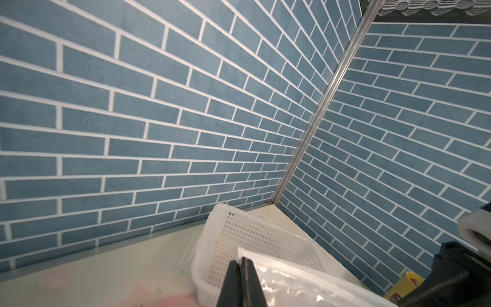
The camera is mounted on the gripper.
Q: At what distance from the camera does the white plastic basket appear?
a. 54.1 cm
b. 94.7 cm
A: a
